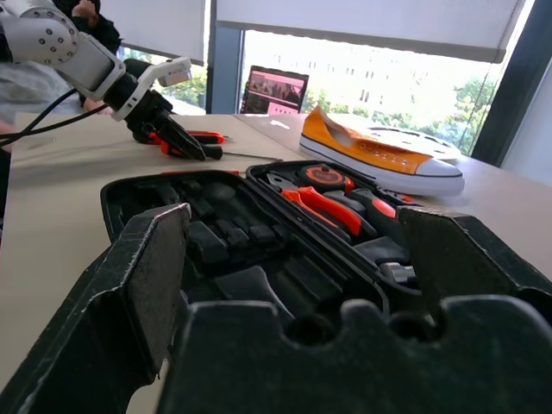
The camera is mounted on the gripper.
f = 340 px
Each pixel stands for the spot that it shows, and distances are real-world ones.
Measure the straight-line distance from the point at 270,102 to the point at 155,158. The distance is about 970 mm.
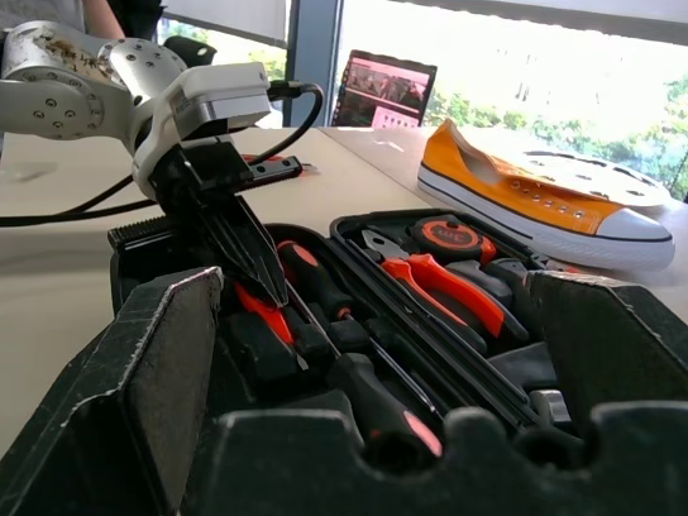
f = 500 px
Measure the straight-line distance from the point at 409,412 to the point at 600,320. The distance is about 146 mm.
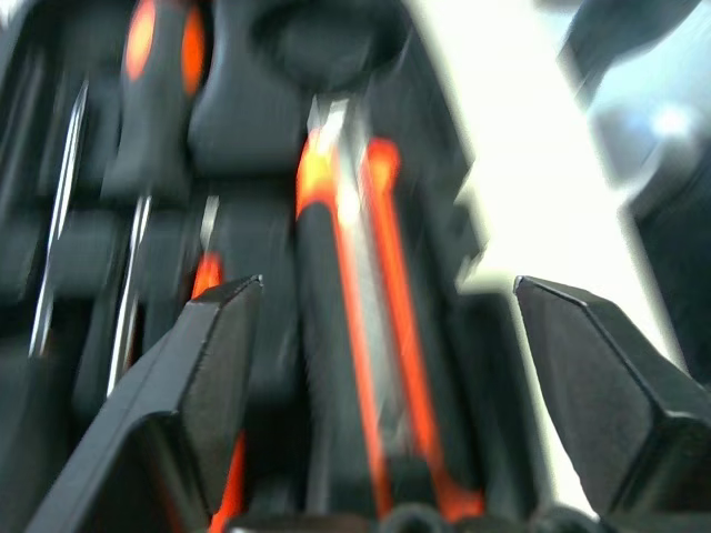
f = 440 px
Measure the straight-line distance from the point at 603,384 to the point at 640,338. The distance is about 10 mm.
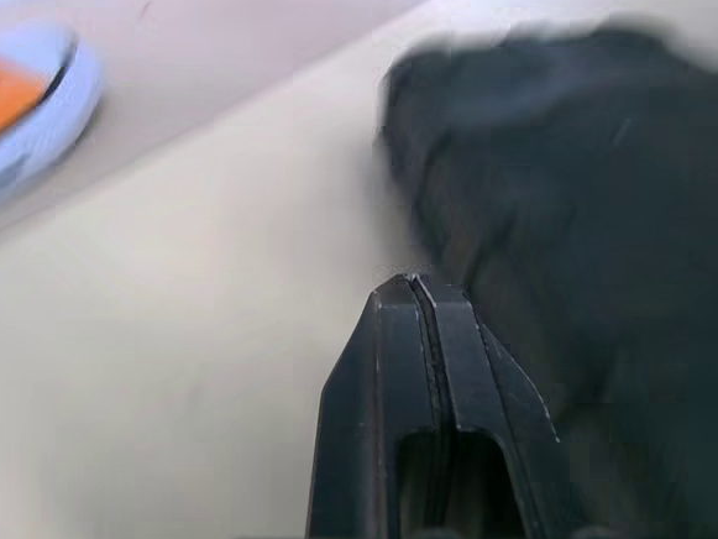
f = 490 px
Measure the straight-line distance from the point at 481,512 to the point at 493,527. The distance is about 3 mm.
